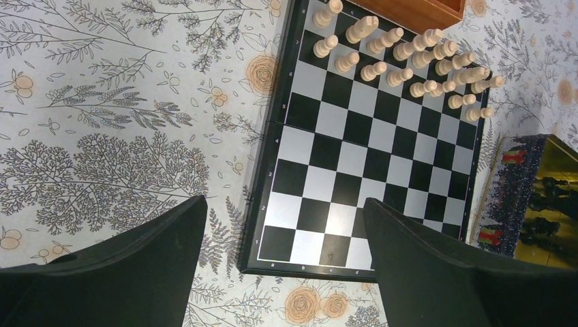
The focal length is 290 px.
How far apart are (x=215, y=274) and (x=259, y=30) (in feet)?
0.775

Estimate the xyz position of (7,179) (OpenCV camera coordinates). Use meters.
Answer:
(-0.210, 0.009, 0.216)

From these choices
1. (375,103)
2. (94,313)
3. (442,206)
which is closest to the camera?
(94,313)

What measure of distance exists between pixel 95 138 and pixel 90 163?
0.066 feet

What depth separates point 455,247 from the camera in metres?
0.084

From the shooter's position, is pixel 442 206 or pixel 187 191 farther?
pixel 442 206

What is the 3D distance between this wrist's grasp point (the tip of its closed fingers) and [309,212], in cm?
14.1

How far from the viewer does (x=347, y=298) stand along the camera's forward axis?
324mm

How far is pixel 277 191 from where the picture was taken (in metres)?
0.275

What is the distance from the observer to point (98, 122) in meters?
0.235

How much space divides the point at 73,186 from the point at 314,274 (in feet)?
0.735

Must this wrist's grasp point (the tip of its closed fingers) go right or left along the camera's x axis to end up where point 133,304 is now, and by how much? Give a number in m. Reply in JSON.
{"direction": "left", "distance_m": 0.041}

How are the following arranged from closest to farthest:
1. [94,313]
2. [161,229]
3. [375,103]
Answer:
[94,313], [161,229], [375,103]

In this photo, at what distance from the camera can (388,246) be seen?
0.369ft

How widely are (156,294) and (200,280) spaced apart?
19.0 centimetres

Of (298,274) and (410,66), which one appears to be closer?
(298,274)

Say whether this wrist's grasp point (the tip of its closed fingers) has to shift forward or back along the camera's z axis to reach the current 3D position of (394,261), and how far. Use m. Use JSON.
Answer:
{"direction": "back", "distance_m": 0.043}

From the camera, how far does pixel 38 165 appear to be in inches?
8.73

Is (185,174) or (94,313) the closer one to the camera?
(94,313)

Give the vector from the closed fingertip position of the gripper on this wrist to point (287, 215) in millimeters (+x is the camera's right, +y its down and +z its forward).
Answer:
(0, 28, 130)

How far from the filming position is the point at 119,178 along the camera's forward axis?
242 millimetres

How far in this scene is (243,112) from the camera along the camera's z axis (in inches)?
10.95

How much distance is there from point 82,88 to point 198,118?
0.090m

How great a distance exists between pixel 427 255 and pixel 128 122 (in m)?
0.245

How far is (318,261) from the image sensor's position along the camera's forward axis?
0.291m

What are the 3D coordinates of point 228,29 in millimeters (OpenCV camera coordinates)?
(-57, -128, 271)

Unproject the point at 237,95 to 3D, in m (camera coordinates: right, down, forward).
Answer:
(-0.050, -0.068, 0.276)
